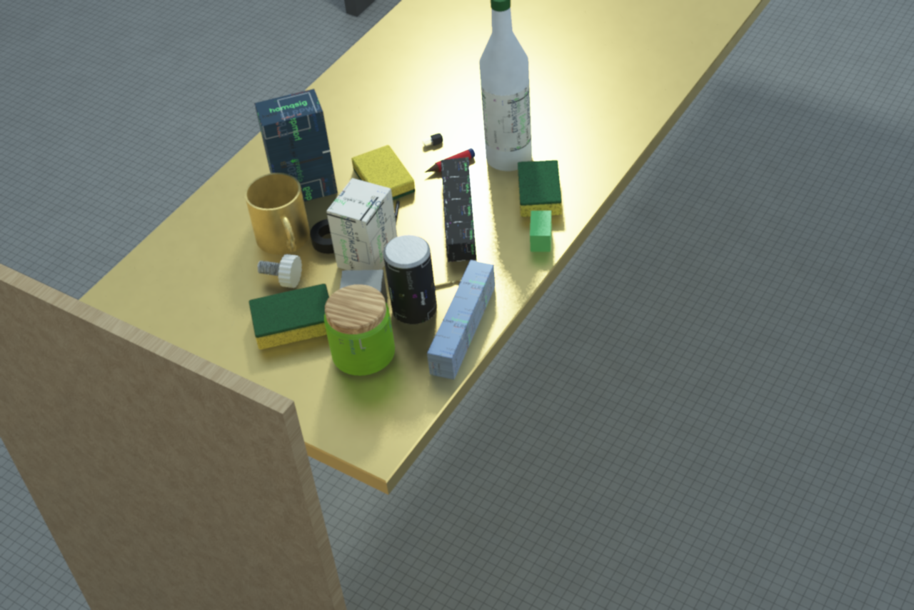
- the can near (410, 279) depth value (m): 1.81
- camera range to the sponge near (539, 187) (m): 2.02
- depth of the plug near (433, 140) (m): 2.14
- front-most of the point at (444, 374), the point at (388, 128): point at (444, 374)
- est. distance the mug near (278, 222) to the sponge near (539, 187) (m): 0.40
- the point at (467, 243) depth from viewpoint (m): 1.93
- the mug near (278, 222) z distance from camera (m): 1.95
